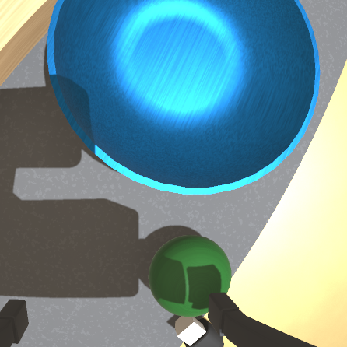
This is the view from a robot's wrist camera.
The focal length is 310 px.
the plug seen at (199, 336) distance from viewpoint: 7 inches
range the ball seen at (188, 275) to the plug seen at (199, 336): 2 inches
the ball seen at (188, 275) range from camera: 5 inches
